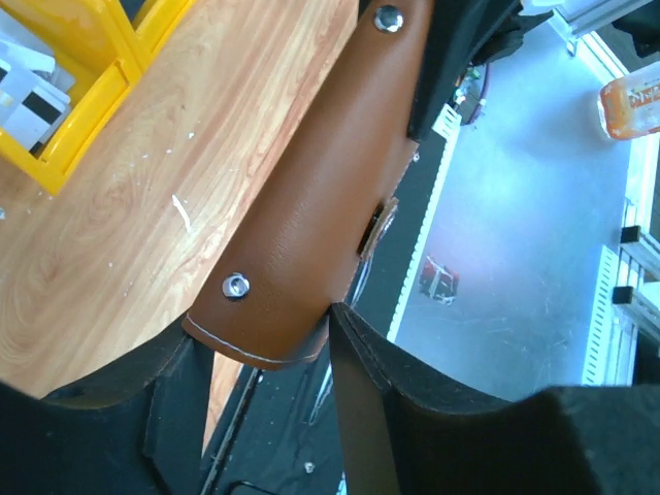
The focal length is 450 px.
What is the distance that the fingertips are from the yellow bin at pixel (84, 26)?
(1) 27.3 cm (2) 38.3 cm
(1) 27.3 cm
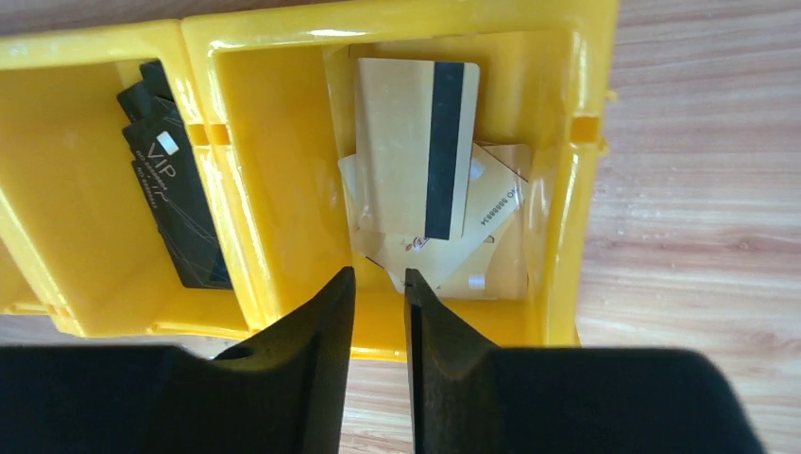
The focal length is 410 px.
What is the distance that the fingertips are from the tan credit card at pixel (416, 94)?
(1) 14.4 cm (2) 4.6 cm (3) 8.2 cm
(3) 8.2 cm
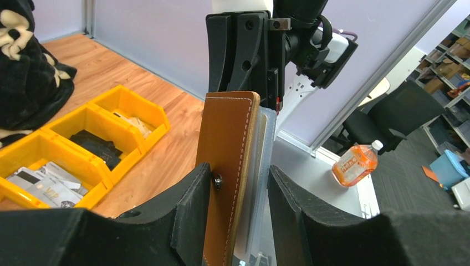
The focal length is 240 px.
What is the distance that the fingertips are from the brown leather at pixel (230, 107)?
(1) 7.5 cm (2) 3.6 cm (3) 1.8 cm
(2) 3.6 cm
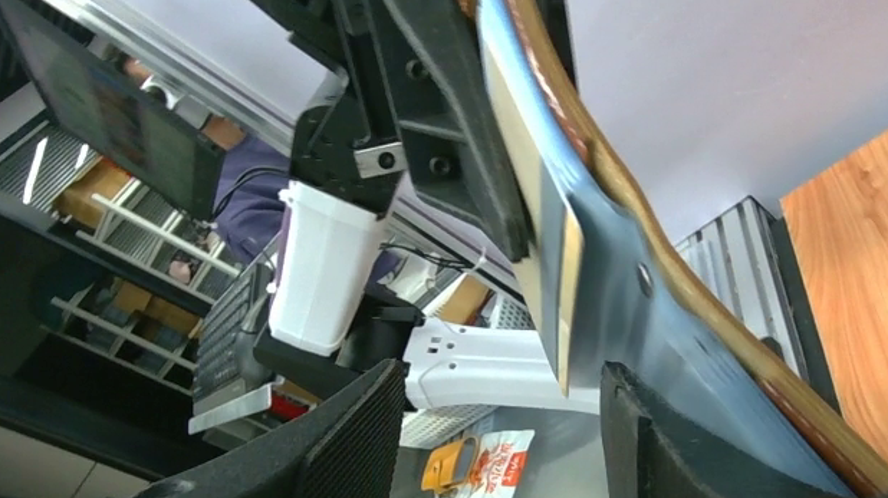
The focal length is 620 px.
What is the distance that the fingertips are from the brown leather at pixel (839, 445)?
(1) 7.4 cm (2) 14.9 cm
(1) 7.4 cm
